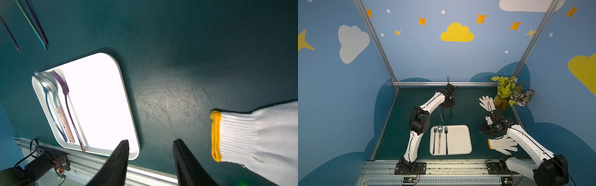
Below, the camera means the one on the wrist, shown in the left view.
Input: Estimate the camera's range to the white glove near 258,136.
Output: 0.141 metres.
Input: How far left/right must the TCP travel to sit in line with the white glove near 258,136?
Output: Right: 0.143 metres.
